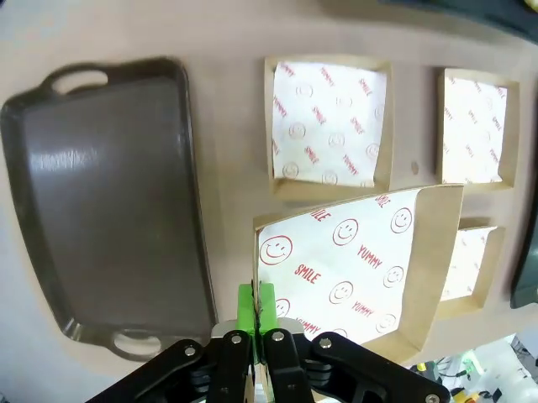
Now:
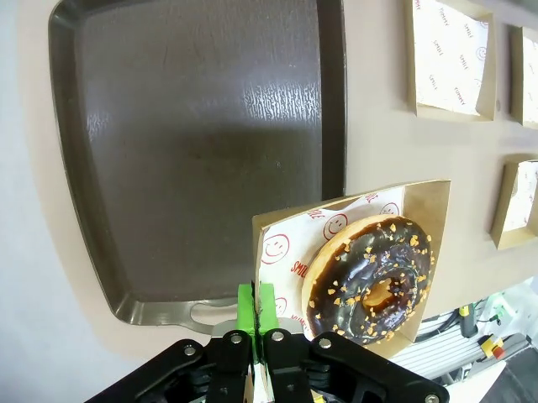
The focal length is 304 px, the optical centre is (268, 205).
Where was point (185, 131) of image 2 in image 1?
[90, 206]
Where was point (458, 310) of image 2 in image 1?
[416, 365]
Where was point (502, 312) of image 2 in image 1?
[471, 368]
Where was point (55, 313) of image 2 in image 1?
[29, 322]
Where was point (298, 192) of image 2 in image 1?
[177, 259]
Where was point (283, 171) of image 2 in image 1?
[162, 241]
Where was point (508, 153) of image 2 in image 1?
hidden
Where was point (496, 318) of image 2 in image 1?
[465, 373]
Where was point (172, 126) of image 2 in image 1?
[82, 202]
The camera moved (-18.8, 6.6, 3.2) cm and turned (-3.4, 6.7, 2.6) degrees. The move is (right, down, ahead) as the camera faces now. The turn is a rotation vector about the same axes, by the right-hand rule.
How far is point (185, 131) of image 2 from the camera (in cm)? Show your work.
Same point in image 1: (90, 206)
Lens distortion: too large to triangulate
Depth by eye: about 28.8 cm
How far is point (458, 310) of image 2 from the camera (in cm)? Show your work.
Same point in image 1: (416, 365)
Lens distortion: too large to triangulate
Depth by eye: about 67.3 cm
